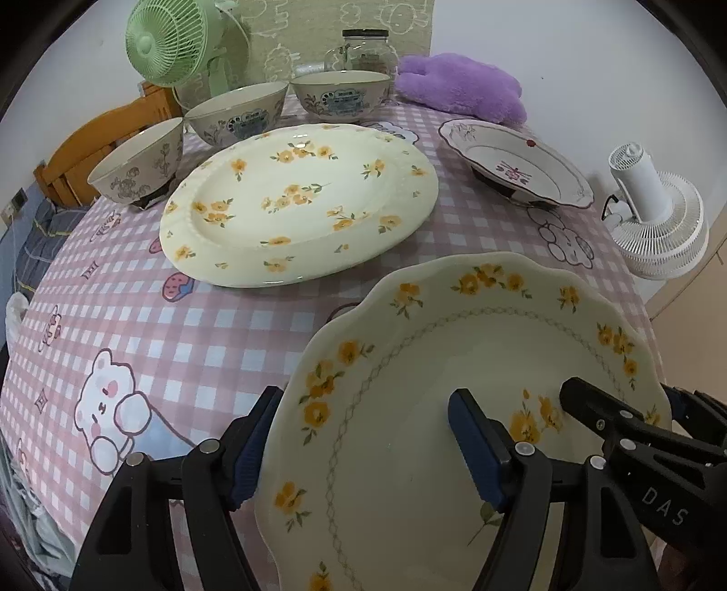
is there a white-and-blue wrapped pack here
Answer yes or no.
no
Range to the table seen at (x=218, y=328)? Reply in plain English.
From the lens, the table seen at (x=218, y=328) is about 147 millimeters away.
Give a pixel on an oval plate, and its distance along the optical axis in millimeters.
(x=299, y=204), 202 millimeters
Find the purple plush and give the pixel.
(x=463, y=86)
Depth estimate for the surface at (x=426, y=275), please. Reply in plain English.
Seen from the camera, the surface at (x=426, y=275) lies at a depth of 117 millimeters.
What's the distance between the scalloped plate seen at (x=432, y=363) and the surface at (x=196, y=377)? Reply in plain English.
The distance separating the scalloped plate seen at (x=432, y=363) and the surface at (x=196, y=377) is roughly 124 millimeters.
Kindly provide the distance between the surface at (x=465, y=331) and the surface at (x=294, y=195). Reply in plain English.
Taking depth into account, the surface at (x=465, y=331) and the surface at (x=294, y=195) are 169 millimeters apart.
